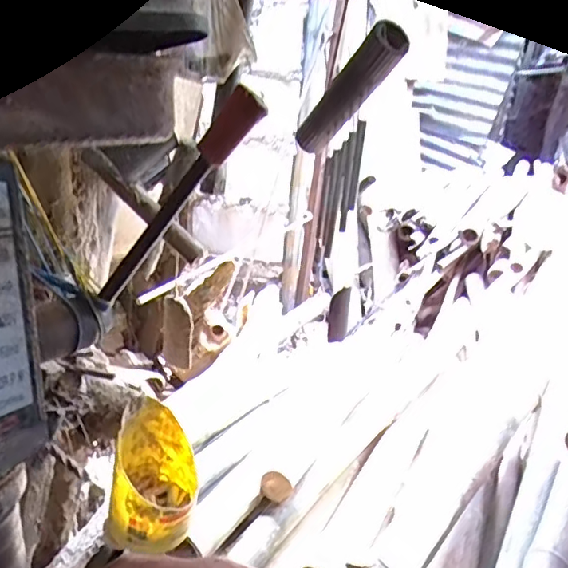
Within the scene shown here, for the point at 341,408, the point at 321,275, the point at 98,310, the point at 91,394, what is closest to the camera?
the point at 98,310

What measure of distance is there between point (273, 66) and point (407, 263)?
0.866 meters

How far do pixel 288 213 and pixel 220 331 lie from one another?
787 millimetres

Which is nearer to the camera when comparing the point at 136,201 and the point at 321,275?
the point at 136,201

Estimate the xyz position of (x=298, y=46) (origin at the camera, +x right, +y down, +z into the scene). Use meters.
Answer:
(0.048, -0.775, 1.785)

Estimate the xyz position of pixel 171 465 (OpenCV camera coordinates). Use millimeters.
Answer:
(-134, 216, 651)

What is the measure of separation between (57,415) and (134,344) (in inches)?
36.70

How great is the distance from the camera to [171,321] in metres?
0.761

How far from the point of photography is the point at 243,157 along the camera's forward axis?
2009mm

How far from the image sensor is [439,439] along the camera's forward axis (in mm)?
1061

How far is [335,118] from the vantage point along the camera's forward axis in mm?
581

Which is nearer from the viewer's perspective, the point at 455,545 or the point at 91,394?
the point at 91,394

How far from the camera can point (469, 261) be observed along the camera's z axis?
195.0 cm

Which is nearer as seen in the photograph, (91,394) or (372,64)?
(372,64)

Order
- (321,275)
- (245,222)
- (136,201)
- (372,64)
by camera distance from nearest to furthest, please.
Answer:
(372,64) < (136,201) < (245,222) < (321,275)

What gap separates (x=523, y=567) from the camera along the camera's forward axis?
607mm

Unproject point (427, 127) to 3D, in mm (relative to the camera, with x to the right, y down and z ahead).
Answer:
(734, -799, 2784)

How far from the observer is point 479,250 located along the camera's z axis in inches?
75.04

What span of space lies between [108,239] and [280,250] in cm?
131.6

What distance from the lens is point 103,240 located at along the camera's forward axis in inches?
30.01

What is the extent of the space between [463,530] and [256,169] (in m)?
1.524

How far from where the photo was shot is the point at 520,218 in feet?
6.257

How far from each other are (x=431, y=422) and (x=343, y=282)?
116.3 cm
